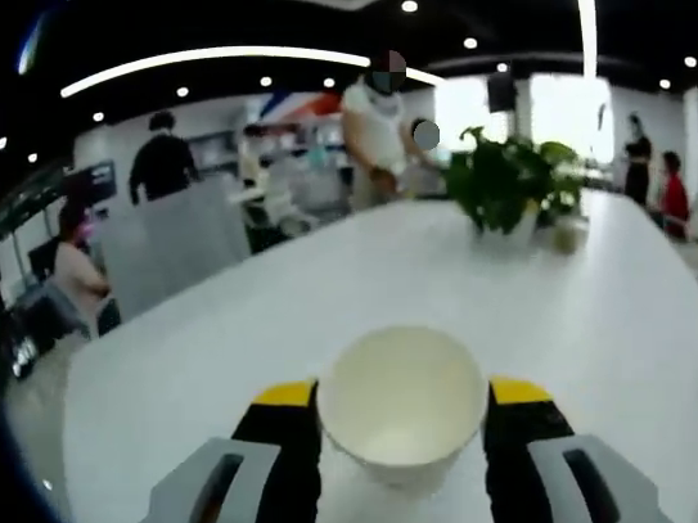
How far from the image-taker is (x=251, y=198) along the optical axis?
95.15 inches

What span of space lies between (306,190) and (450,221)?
1904 mm

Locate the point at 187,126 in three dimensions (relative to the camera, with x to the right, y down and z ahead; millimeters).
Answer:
(-2847, -2231, 3644)

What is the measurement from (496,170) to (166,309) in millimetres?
839

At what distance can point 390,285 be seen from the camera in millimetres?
533

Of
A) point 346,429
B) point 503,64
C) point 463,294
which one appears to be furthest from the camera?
point 503,64

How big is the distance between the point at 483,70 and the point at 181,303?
238.30 inches

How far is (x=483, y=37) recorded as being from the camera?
9.523 feet

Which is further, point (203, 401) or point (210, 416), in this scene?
point (203, 401)

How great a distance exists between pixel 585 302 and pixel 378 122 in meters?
1.217

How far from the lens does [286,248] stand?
84.4 cm

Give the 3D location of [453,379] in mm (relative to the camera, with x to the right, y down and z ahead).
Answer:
(37, 44, 90)

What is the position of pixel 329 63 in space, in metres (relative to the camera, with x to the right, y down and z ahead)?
(-0.610, -4.279, 4.844)

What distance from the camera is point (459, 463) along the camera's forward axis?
0.192 metres

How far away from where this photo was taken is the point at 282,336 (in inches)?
17.15

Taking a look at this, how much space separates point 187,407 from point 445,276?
20.40 inches

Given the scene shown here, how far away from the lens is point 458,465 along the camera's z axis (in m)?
0.190

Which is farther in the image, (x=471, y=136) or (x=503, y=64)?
(x=503, y=64)

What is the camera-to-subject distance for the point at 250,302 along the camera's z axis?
0.556m

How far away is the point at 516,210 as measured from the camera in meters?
0.520

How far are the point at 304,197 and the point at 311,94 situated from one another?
12.609 ft

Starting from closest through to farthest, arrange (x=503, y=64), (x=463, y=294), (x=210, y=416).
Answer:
(x=210, y=416) < (x=463, y=294) < (x=503, y=64)
